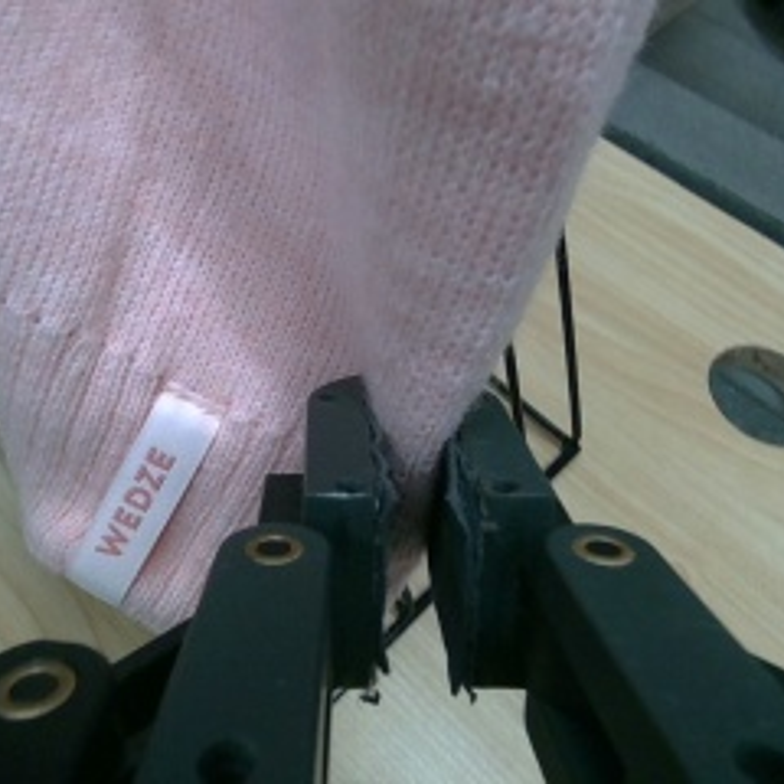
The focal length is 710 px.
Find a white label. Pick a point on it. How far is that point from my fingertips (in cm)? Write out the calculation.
Where the fingertips would meet: pixel (394, 433), depth ≈ 11.2 cm
White label: pixel (168, 449), depth ≈ 13.0 cm
Forward = object depth − fingertip depth = 13.0 − 11.2 = 1.8 cm
Right of the fingertips ≈ -4.0 cm
Down from the fingertips ≈ 0.4 cm
Total distance = √(forward² + right² + down²) = √(1.8² + (-4.0)² + 0.4²) = 4.4 cm
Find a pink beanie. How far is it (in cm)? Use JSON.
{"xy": [227, 197], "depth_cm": 10.8}
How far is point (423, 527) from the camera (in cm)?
9.7
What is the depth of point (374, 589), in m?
0.079
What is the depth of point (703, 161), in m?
1.262
